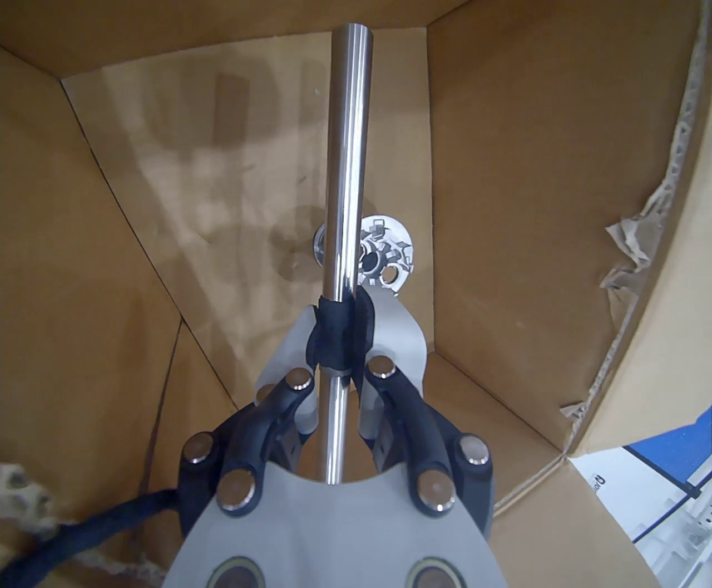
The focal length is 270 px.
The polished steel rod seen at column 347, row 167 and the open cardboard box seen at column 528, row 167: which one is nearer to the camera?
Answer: That would be the polished steel rod.
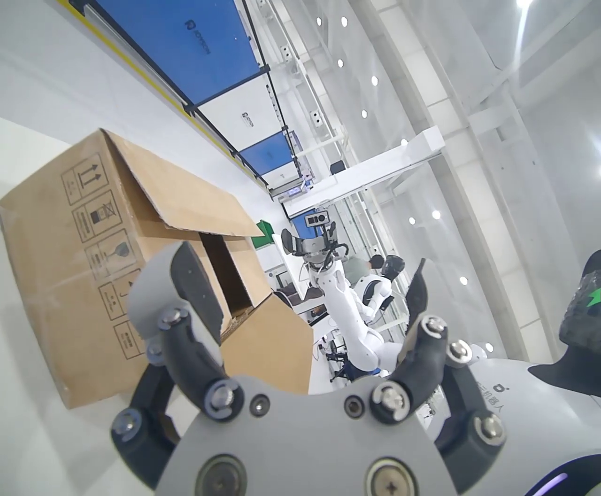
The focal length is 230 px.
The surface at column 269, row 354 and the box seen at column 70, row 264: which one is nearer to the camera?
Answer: That would be the box seen at column 70, row 264.
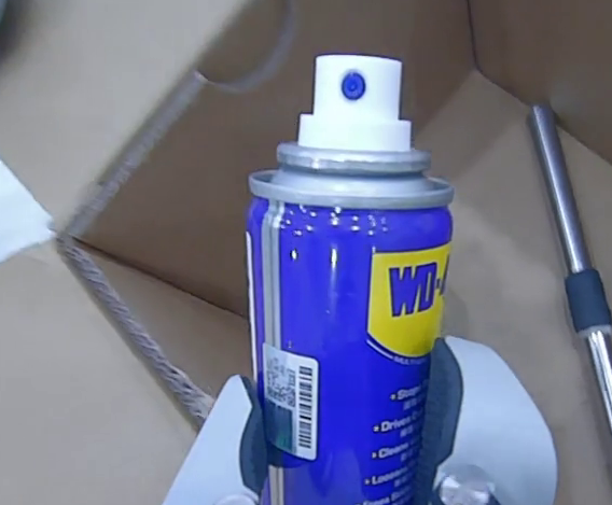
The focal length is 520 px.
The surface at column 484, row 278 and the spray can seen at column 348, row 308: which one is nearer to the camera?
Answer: That would be the spray can seen at column 348, row 308.
